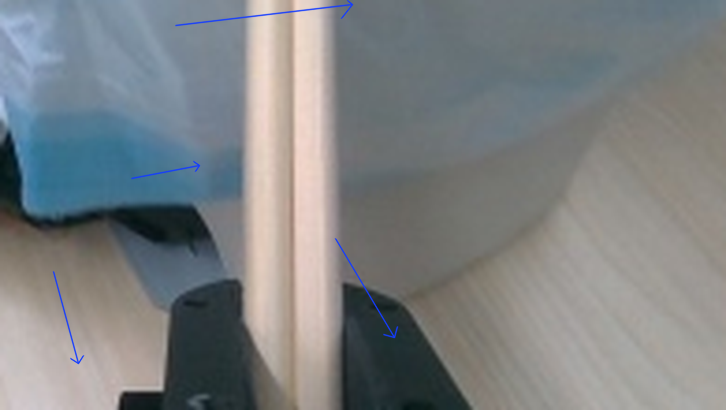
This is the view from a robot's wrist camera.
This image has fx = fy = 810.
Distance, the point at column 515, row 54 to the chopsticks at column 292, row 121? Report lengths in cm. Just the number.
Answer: 8.5
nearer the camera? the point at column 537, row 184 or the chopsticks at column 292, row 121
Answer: chopsticks at column 292, row 121
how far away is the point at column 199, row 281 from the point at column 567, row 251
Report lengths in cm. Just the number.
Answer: 16.0
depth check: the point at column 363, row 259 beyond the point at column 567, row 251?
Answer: no
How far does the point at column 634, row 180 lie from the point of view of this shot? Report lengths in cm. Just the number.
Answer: 39.3
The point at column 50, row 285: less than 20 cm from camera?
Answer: no
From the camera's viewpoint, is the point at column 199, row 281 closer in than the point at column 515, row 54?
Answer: no
